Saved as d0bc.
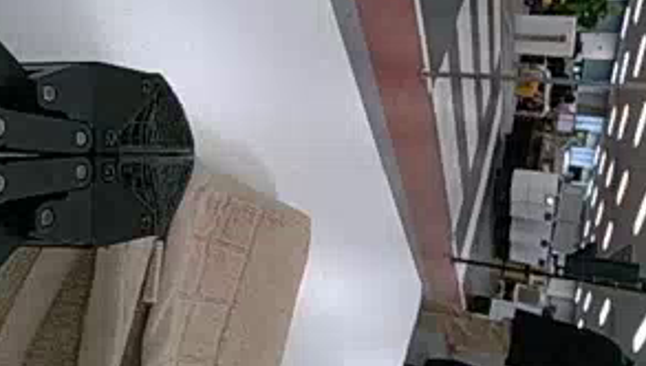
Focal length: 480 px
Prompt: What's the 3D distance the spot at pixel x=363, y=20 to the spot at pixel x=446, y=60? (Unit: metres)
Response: 2.00 metres

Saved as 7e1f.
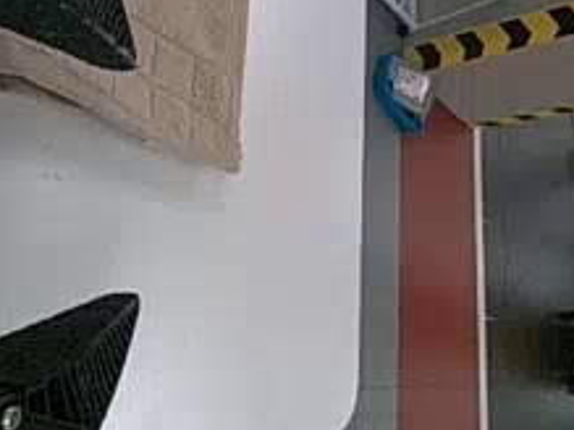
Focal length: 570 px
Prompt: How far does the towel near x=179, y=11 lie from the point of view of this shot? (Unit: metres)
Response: 0.33 metres

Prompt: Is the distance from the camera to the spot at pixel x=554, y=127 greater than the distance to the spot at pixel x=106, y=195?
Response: Yes

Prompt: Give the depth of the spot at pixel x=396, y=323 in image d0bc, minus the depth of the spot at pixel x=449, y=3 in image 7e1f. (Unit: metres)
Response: -1.55 metres

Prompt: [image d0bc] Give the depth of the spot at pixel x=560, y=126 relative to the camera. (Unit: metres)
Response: 9.09 metres

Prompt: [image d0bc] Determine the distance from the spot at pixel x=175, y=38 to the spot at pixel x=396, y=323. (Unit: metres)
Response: 0.59 metres

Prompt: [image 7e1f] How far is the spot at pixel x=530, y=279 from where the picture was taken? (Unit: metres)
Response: 3.63 metres

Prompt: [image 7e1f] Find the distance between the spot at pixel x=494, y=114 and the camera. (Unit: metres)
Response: 2.78 metres

